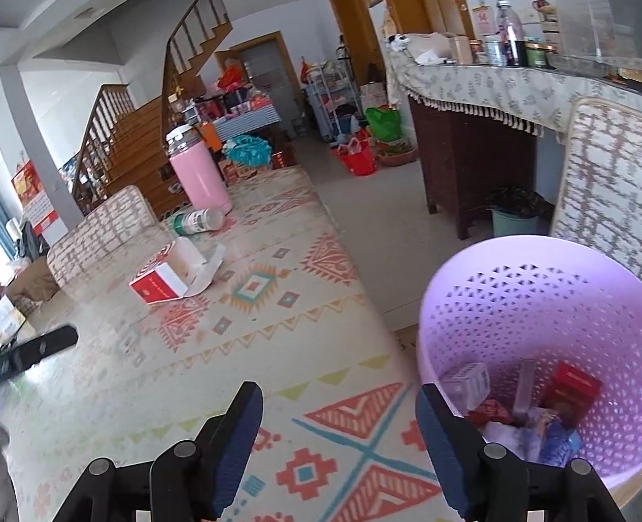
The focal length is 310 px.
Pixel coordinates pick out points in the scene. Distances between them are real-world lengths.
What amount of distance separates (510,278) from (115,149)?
15.386 ft

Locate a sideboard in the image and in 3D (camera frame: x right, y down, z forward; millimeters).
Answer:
(476, 89), at (526, -632, 884)

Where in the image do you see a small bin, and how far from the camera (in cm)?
(514, 210), 115.3 cm

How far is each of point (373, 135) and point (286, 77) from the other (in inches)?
98.08

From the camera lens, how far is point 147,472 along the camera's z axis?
6.1 centimetres

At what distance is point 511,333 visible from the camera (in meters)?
0.281

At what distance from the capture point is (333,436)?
0.169 m

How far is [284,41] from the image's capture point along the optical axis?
3.921m

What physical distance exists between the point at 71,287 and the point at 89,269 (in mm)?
76

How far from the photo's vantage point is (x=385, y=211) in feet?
6.531

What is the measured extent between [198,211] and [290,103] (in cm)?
459.4

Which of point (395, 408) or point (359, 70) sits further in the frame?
point (359, 70)

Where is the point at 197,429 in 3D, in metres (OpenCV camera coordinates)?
(-0.097, 0.125, 0.200)

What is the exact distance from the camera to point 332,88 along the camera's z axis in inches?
137.53

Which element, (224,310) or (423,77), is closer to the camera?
(224,310)

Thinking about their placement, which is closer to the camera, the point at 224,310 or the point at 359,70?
the point at 224,310

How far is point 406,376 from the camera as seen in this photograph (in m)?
0.191

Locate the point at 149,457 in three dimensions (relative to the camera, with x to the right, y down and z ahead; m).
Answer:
(-0.143, 0.151, 0.188)

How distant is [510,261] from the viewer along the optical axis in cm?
24.4
